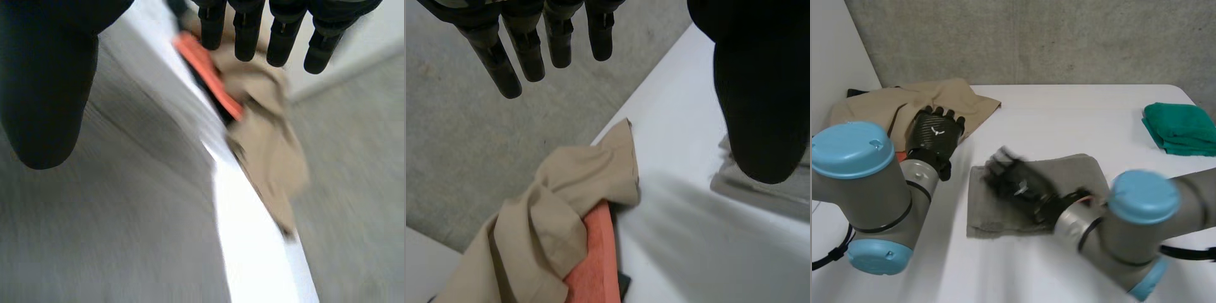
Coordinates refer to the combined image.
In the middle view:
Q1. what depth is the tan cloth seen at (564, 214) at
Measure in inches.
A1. ~11.8 in

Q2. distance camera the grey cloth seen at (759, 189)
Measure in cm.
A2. ~22.6 cm

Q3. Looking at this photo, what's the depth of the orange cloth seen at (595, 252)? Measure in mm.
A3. ~291 mm

